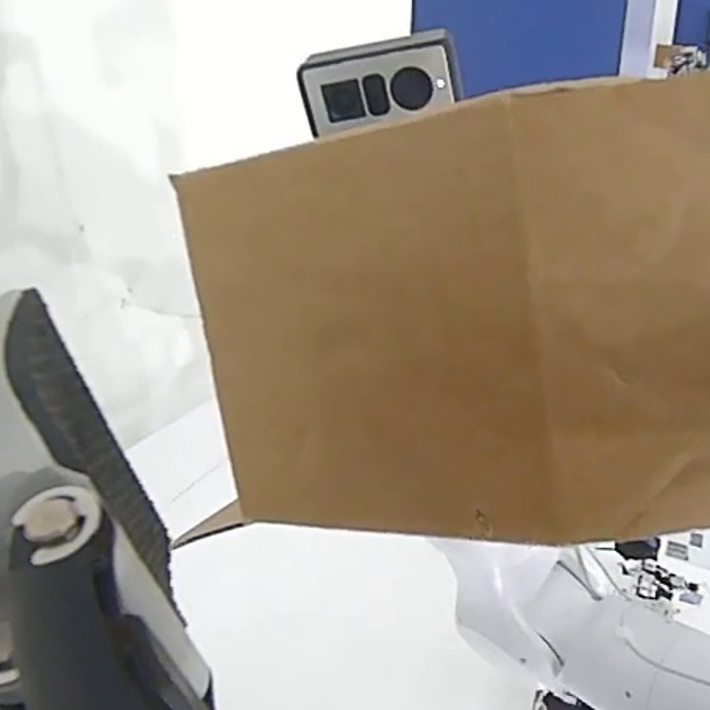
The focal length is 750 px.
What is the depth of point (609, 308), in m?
0.129
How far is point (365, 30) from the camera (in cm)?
62.5
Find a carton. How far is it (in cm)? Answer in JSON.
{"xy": [514, 320], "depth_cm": 13.2}
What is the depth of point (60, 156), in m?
0.373
